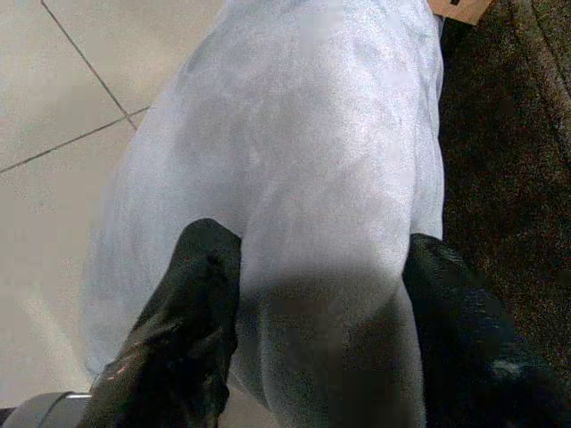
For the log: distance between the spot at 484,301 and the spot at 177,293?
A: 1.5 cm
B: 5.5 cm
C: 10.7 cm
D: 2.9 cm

B

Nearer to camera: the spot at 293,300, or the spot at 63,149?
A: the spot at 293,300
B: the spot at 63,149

A

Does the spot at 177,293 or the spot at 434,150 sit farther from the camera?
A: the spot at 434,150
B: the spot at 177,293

A

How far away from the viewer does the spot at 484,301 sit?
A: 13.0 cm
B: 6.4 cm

B

